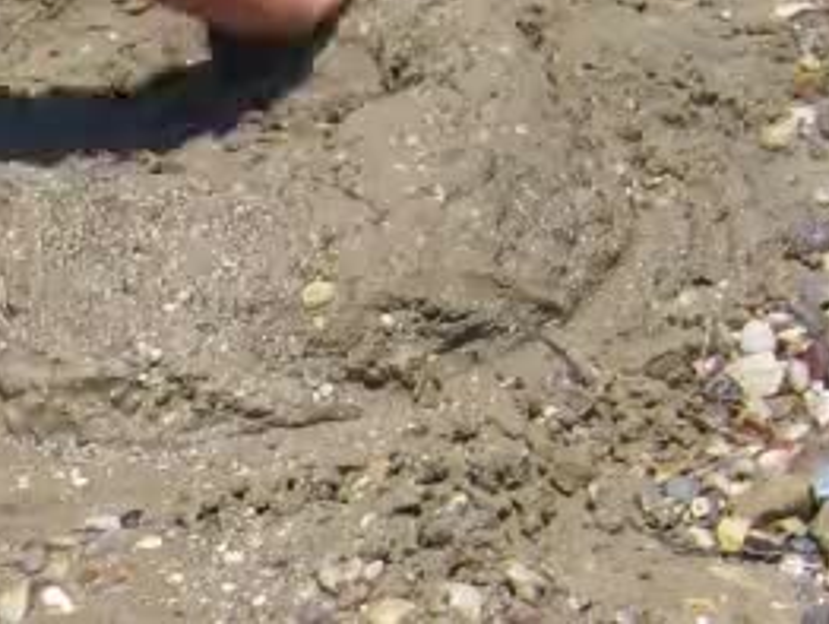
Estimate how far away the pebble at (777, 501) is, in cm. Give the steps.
Opposite edges: (731, 507), (810, 488)
Physical span ≈ 6.7 cm
Span in pixels = √((810 - 731)² + (507 - 488)²) = 81 px
Focal length ≈ 2460 px
Distance = focal length · physical span / span in pixels = 2460 · 6.7 / 81 = 203.5 cm
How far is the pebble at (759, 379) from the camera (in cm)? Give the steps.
Opposite edges: (727, 372), (785, 372)
Physical span ≈ 5.2 cm
Span in pixels = 785 - 727 = 58 px
Distance = focal length · physical span / span in pixels = 2460 · 5.2 / 58 = 220.6 cm
